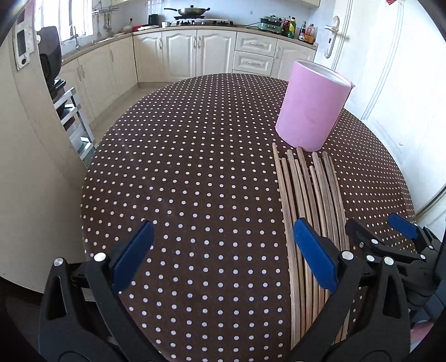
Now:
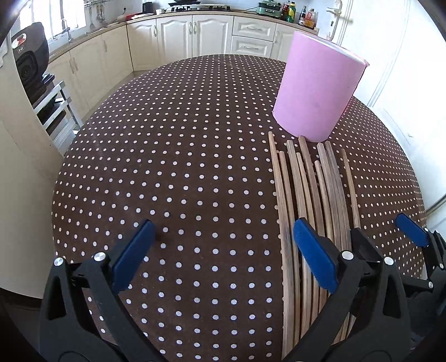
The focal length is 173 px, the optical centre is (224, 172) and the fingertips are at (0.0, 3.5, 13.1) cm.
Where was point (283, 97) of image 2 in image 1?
[284, 114]
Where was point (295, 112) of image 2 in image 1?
[294, 127]
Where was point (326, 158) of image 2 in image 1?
[319, 164]
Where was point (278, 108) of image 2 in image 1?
[280, 124]
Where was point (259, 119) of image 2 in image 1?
[264, 133]
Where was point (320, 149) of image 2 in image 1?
[314, 157]
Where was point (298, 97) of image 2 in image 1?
[297, 114]
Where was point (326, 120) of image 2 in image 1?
[319, 133]
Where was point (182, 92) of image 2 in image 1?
[191, 108]
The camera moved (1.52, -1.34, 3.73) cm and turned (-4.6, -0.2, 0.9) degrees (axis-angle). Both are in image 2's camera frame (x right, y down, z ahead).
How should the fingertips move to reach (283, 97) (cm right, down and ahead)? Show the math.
Same point in image 1: (284, 114)
Lens distortion: too large to triangulate
Depth ≈ 16.0 cm
Right of the camera ≈ 6.1 cm
Down from the camera ≈ -7.8 cm
Offset = (right, down, depth) - fingertips = (6.1, -7.8, 16.0) - (0.0, 3.5, 13.1) = (6.1, -11.3, 2.9) cm
Between the fingers? no
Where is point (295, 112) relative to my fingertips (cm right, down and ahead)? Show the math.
Same point in image 1: (294, 127)
Lens distortion: too large to triangulate
Depth ≈ 15.8 cm
Right of the camera ≈ 7.2 cm
Down from the camera ≈ -6.1 cm
Offset = (right, down, depth) - fingertips = (7.2, -6.1, 15.8) - (0.0, 3.5, 13.1) = (7.2, -9.6, 2.7) cm
Between the fingers? no
